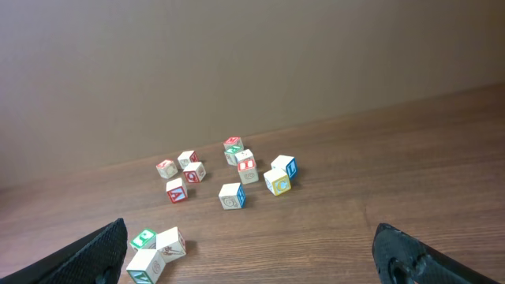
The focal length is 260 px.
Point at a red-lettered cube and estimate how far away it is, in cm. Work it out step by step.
Location: (176, 185)
Edge pixels: (173, 179), (180, 200)
Size in pixels = √((180 − 173)² + (200 − 179)²) = 22 px
True size ≈ 4.0 cm
Distance from the camera = focal length × true size / size in pixels = 260 × 4.0 / 22 = 47.3 cm
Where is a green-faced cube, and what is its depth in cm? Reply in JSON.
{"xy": [144, 241], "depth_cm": 34.9}
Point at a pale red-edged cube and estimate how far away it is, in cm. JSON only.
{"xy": [193, 172], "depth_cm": 50.1}
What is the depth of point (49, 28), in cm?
57.1
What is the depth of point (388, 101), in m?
0.579
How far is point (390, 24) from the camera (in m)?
0.508
